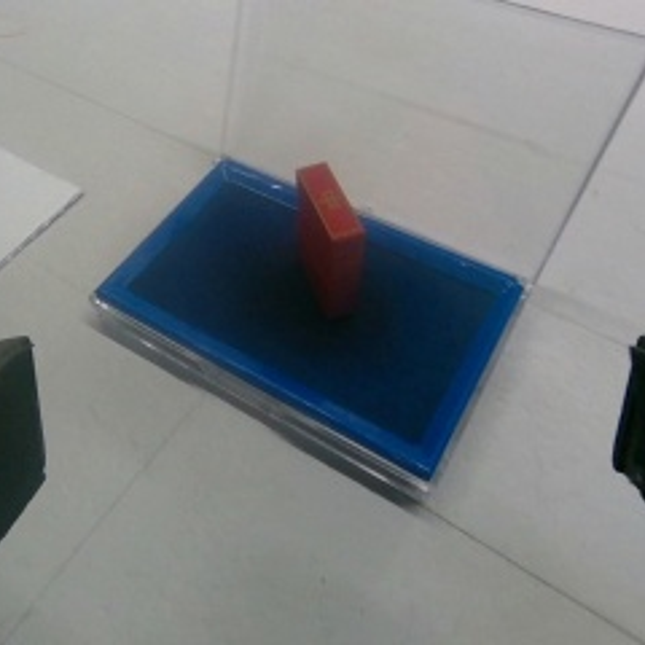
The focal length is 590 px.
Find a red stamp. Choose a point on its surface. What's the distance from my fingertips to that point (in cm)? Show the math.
Where the fingertips would meet: at (319, 355), depth ~ 11.2 cm
Red stamp: at (329, 237), depth ~ 17.1 cm
Ahead = object depth - fingertip depth = 17.1 - 11.2 = 5.9 cm
Right of the fingertips ~ 0.8 cm
Down from the fingertips ~ -3.1 cm
Straight-line distance = sqrt(ahead**2 + right**2 + down**2) = sqrt(5.9**2 + 0.8**2 + (-3.1)**2) = 6.7 cm
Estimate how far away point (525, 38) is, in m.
0.179
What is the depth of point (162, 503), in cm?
18.7
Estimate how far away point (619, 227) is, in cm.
24.0
